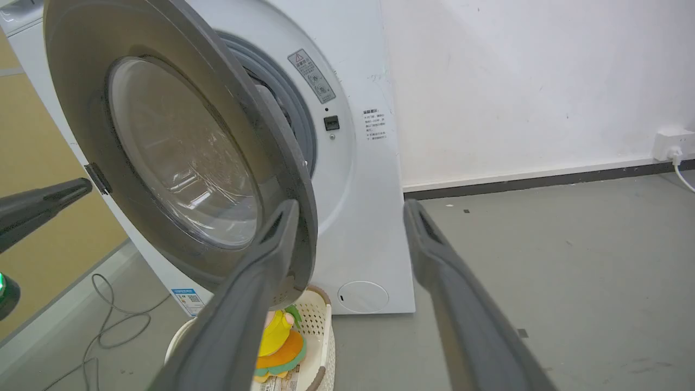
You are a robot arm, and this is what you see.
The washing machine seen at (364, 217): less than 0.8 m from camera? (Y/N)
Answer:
Y.
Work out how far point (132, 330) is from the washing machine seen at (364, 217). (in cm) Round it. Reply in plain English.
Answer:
Measured point to point, point (132, 330) and the washing machine seen at (364, 217) are 81 cm apart.
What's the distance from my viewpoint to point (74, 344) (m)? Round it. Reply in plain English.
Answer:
Point (74, 344) appears at a camera distance of 0.75 m.
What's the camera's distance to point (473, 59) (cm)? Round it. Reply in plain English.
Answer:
Point (473, 59) is at a depth of 78 cm.
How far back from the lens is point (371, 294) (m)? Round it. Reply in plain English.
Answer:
The z-distance from the camera to point (371, 294) is 0.59 m.
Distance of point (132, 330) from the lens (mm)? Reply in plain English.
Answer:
The range from the camera to point (132, 330) is 761 mm.
